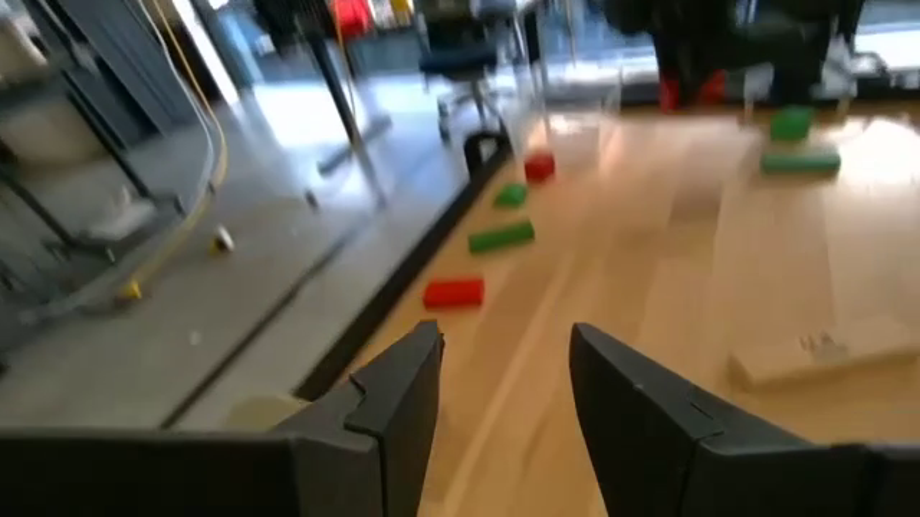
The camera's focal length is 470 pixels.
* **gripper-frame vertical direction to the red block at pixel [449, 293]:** Down
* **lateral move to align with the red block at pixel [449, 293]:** Left by 2.7 cm
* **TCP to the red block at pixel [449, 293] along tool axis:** 34.0 cm
